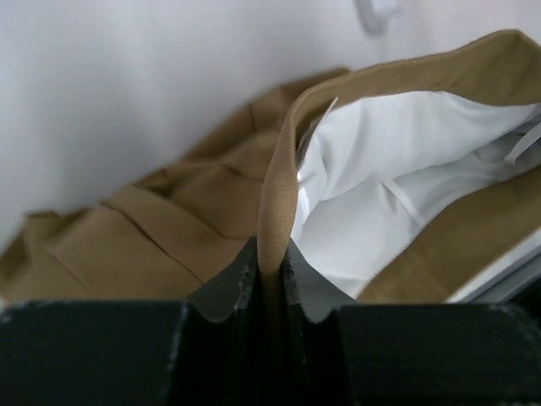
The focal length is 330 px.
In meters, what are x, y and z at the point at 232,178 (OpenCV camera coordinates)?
(-0.030, -0.019, 0.252)

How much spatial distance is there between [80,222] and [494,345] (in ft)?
0.812

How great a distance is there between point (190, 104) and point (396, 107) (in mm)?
159

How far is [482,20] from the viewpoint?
0.396m

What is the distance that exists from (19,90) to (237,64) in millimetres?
158

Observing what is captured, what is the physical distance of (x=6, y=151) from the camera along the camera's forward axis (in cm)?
21.8

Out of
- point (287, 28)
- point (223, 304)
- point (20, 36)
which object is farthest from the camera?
point (287, 28)

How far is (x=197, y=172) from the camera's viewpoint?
25.4 centimetres

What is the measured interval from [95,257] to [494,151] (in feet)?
0.943

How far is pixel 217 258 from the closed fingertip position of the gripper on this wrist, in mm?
95

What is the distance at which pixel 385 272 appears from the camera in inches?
9.44

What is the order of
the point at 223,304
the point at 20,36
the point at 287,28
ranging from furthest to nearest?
the point at 287,28
the point at 20,36
the point at 223,304

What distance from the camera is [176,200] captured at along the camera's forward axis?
0.247m

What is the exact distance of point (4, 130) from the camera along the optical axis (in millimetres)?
218

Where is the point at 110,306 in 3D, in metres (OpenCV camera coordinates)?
(-0.017, 0.011, 0.034)

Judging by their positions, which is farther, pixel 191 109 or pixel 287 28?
pixel 287 28

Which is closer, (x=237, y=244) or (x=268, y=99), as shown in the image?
(x=237, y=244)

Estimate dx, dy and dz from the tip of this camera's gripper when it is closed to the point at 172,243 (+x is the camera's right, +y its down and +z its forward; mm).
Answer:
(-69, 11, 81)

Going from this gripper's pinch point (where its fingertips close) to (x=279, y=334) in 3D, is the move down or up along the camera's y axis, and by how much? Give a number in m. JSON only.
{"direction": "down", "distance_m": 0.020}

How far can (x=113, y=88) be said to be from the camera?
0.242 metres

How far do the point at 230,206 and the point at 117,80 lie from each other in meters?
0.126

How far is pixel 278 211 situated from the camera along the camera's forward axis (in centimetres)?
10.6

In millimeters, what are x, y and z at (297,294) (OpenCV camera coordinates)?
(6, 23, 82)

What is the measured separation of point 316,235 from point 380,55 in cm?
22.2

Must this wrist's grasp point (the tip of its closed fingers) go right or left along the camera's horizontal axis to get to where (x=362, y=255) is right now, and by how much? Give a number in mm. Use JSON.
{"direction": "right", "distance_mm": 67}

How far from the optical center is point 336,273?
233mm

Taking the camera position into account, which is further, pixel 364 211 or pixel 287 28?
pixel 287 28
